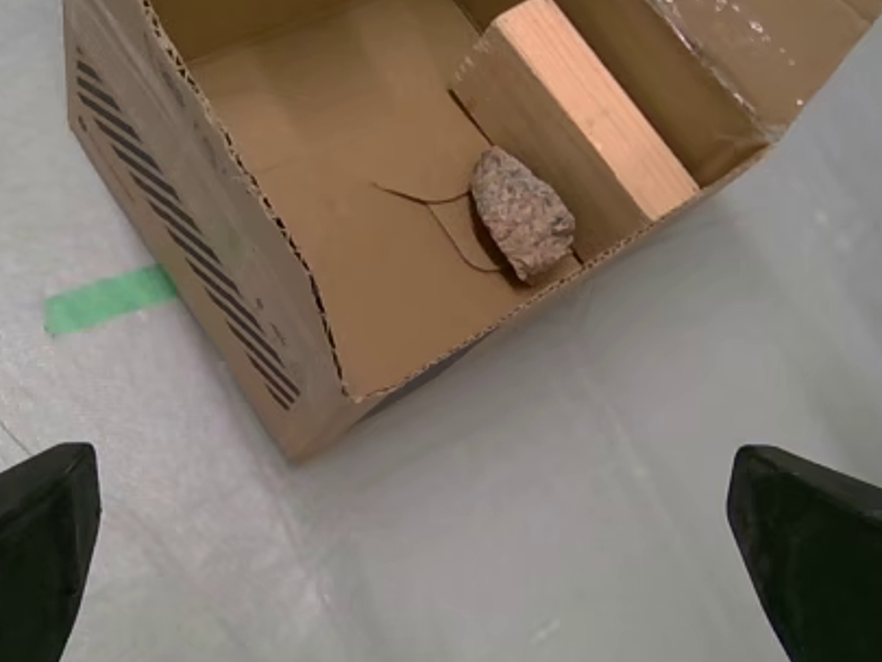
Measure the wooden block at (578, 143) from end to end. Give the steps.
Physical size ≈ 12.4 cm
Edges: (488, 28), (644, 227)
Size in pixels = √((644 − 488)² + (227 − 28)²) = 253 px
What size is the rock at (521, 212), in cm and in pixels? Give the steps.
Physical size ≈ 6.8 cm
Edges: (482, 156), (557, 264)
Size in pixels = √((557 − 482)² + (264 − 156)²) = 131 px
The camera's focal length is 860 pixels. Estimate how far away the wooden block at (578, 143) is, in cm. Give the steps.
Depth = focal length × physical size / size in pixels = 860 × 12.4 / 253 = 42.2 cm
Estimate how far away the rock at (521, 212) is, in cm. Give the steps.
Depth = focal length × physical size / size in pixels = 860 × 6.8 / 131 = 44.6 cm
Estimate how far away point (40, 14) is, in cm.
43.7
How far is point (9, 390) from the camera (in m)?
0.369
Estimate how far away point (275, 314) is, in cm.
30.5
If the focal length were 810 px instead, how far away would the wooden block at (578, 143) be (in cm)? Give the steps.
Depth = focal length × physical size / size in pixels = 810 × 12.4 / 253 = 39.7 cm
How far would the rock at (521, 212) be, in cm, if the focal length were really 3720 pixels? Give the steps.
Depth = focal length × physical size / size in pixels = 3720 × 6.8 / 131 = 193.1 cm
